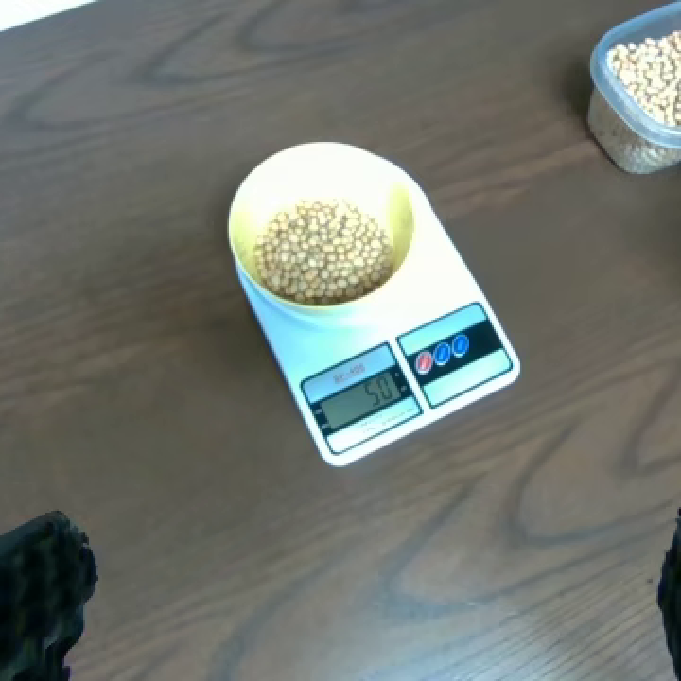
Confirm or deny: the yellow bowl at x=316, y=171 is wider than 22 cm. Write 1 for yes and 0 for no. 0
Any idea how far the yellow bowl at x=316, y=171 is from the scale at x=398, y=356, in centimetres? 13.7 cm
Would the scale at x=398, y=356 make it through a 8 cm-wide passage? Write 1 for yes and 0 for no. 0
